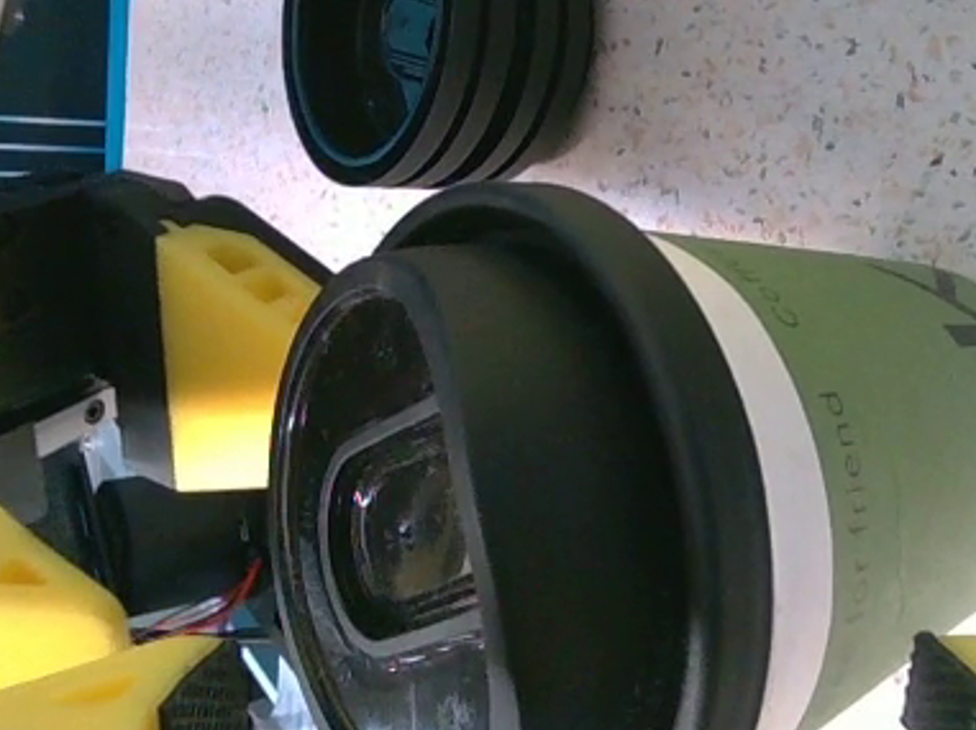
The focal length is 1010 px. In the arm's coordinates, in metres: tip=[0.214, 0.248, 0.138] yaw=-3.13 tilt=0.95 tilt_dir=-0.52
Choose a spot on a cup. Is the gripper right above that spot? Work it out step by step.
Cup: pixel (626, 495)
Going straight down, the gripper lands at: (574, 685)
Offset right in the picture ≈ 0.000 m
Offset up in the picture ≈ 0.017 m
Picture right, in the arm's axes = (cos(yaw), sin(yaw)) = (cos(-3.13), sin(-3.13)) = (-1.000, -0.012)
Picture up, in the arm's axes = (-sin(yaw), cos(yaw)) = (0.012, -1.000)
Move = offset right * picture right + offset up * picture up = 0.000 * (-1.000, -0.012) + 0.017 * (0.012, -1.000) = (0.000, -0.017) m
Target = tip + move = (0.214, 0.248) + (0.000, -0.017) = (0.214, 0.231) m
Length of the move = sqrt(0.000^2 + (-0.017)^2) = 0.017 m
Lined up (within 0.02 m)? 0.017 < 0.02, so yes
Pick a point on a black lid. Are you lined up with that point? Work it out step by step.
Black lid: pixel (518, 521)
Going straight down, the gripper lands at: (574, 685)
Offset right in the picture ≈ -0.003 m
Offset up in the picture ≈ 0.016 m
Picture right, in the arm's axes = (cos(yaw), sin(yaw)) = (cos(-3.13), sin(-3.13)) = (-1.000, -0.012)
Picture up, in the arm's axes = (-sin(yaw), cos(yaw)) = (0.012, -1.000)
Move = offset right * picture right + offset up * picture up = -0.003 * (-1.000, -0.012) + 0.016 * (0.012, -1.000) = (0.003, -0.016) m
Target = tip + move = (0.214, 0.248) + (0.003, -0.016) = (0.217, 0.232) m
Length of the move = sqrt(0.003^2 + (-0.016)^2) = 0.016 m
Lined up (within 0.02 m)? 0.016 < 0.02, so yes
